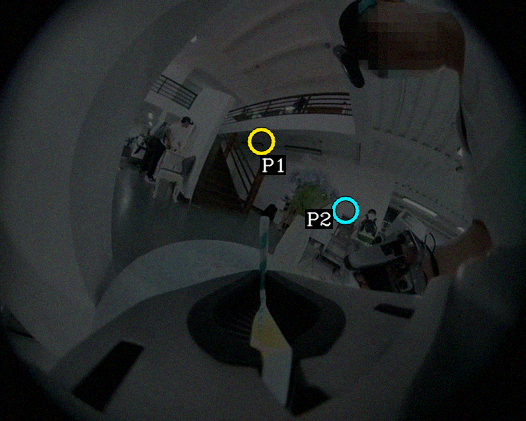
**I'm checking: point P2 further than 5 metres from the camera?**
nope

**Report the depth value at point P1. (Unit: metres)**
roughly 4.13 metres

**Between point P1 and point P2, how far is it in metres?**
roughly 3.53 metres

